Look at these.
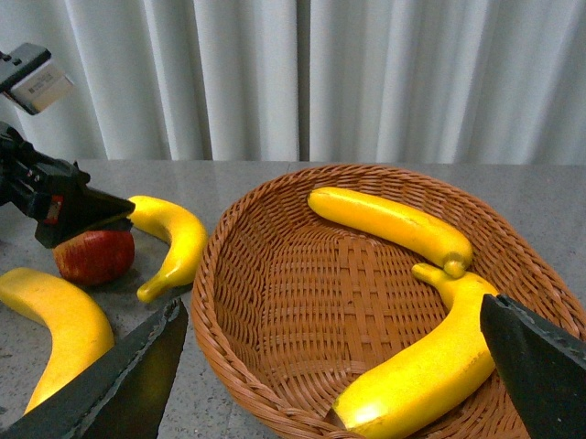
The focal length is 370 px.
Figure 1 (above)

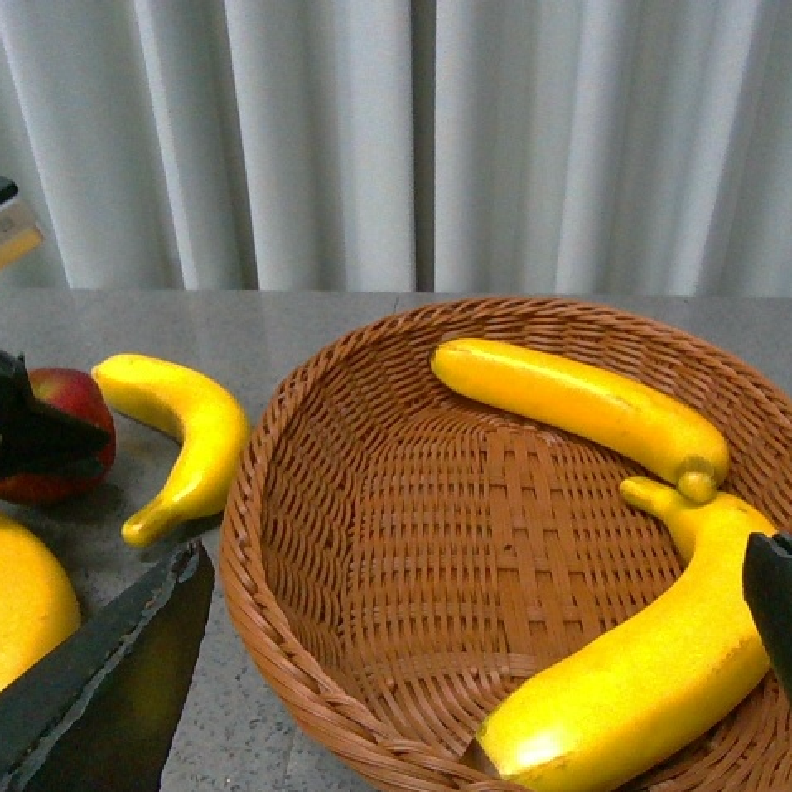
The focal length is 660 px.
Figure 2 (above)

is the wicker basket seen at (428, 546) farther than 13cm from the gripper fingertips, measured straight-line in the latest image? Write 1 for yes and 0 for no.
1
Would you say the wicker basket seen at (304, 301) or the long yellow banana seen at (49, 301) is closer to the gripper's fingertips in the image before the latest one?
wicker basket
